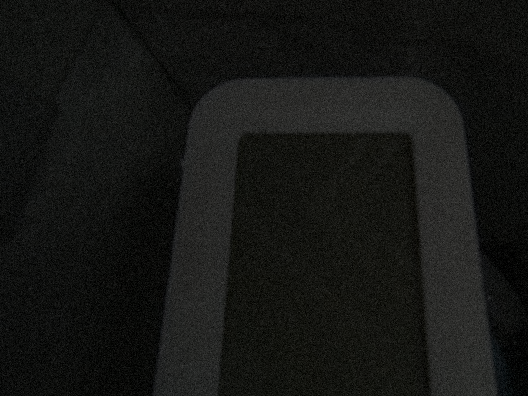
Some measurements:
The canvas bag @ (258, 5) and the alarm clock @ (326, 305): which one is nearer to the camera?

The alarm clock

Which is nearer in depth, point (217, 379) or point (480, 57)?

Point (217, 379)

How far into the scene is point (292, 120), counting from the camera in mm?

92 mm

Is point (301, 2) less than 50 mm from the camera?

No

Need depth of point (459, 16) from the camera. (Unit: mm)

94 mm

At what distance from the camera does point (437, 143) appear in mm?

85 mm

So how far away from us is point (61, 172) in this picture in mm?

103 mm

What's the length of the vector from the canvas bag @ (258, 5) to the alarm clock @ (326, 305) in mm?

78 mm

